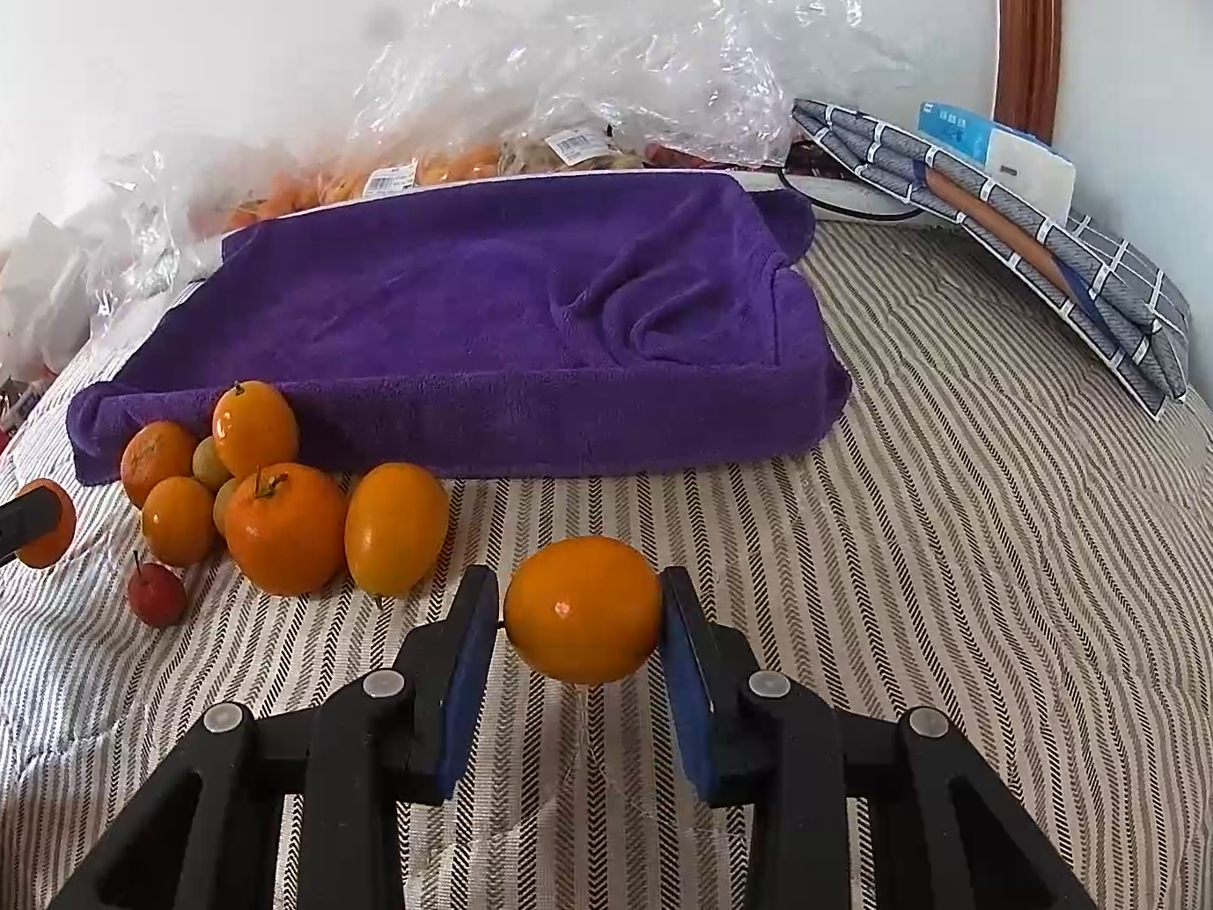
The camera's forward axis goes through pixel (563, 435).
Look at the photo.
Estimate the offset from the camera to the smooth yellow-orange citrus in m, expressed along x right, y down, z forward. (0.002, 0.030, 0.097)
